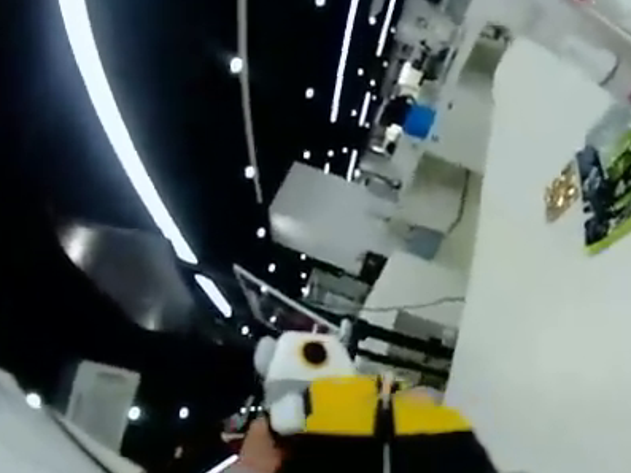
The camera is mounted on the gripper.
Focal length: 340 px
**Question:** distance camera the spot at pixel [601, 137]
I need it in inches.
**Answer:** ~9.3 inches

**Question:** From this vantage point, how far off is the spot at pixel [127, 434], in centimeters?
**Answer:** ~296.2 centimeters

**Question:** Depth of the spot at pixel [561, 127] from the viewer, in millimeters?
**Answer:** ~340 millimeters

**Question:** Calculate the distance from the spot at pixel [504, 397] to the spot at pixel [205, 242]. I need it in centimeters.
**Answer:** ~398.6 centimeters

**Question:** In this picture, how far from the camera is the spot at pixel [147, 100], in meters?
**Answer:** ~2.245 meters

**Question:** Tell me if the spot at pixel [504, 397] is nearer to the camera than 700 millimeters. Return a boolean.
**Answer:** true

